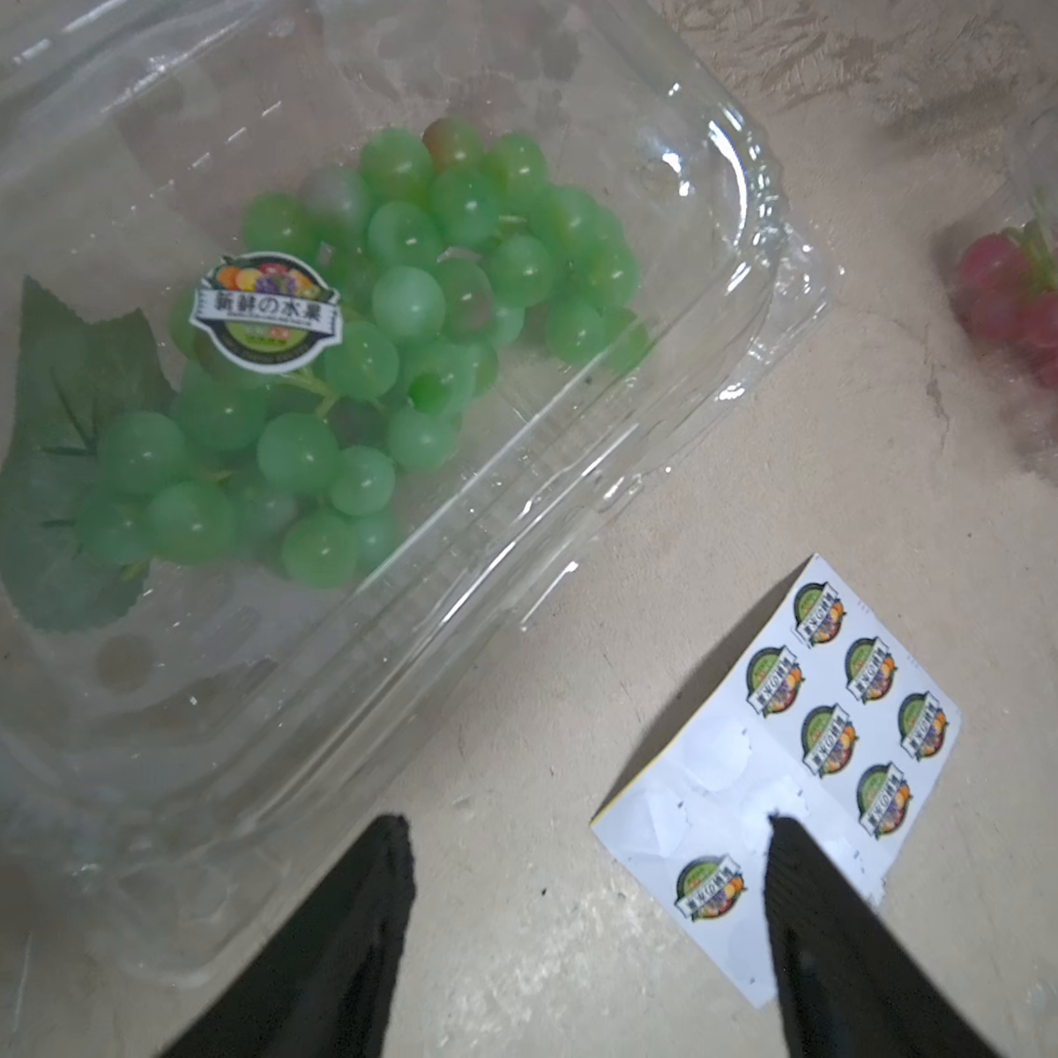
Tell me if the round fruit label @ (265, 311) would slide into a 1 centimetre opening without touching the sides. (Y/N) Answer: N
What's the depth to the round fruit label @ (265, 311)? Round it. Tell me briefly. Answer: Maybe 11 centimetres.
